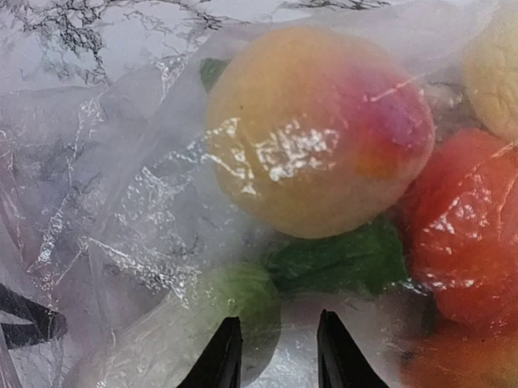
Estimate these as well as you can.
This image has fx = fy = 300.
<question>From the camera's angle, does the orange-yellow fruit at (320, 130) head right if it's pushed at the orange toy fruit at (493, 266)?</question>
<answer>yes</answer>
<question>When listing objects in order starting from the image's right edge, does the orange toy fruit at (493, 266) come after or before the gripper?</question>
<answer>before</answer>
